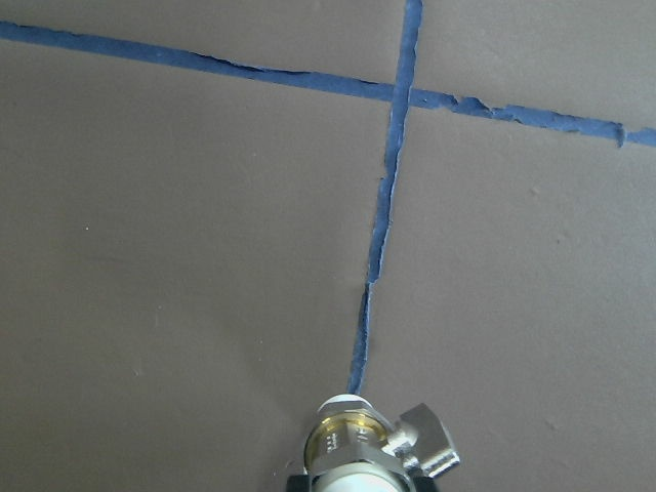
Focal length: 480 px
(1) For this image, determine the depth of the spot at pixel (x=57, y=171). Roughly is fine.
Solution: 10 inches
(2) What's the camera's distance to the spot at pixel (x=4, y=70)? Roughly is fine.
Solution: 10 inches
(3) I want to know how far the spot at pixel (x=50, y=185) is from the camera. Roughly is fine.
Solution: 10 inches
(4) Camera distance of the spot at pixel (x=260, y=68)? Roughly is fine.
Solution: 10 inches
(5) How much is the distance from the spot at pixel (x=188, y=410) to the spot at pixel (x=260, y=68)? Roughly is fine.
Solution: 7 inches
